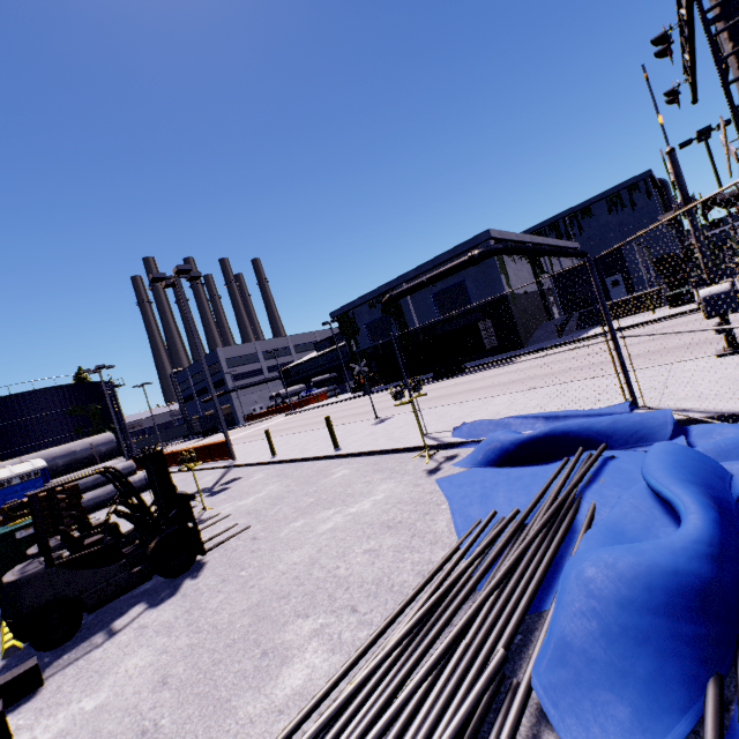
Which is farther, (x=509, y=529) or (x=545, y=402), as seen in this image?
(x=545, y=402)

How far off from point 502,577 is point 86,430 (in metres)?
57.0

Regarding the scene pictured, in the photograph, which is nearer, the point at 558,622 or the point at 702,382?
the point at 558,622

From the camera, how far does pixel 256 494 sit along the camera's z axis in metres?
10.6

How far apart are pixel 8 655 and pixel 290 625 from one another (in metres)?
4.89

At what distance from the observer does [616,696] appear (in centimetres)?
212

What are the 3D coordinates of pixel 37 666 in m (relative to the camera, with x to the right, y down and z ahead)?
(-4.00, 3.58, 4.45)

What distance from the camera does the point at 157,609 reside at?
5.49 meters

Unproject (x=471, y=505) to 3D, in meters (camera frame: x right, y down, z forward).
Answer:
(1.51, 2.01, 5.46)

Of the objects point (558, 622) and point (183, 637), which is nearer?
point (558, 622)

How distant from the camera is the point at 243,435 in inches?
1534

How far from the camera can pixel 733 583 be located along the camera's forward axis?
247 centimetres

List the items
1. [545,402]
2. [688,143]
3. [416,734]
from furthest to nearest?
[688,143], [545,402], [416,734]

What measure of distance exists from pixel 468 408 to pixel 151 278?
625 inches

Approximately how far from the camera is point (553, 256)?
1722 inches

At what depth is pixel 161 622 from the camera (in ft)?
16.6

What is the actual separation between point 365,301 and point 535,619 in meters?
40.8

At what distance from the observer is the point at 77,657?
4.84 meters

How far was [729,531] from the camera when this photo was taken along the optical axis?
2762 mm

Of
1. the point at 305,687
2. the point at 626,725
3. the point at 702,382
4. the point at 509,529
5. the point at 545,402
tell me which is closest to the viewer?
the point at 626,725

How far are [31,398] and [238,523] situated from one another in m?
50.6

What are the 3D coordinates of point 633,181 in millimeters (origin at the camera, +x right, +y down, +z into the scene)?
(33985, -24169, 47594)

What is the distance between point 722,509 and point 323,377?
58.9 meters
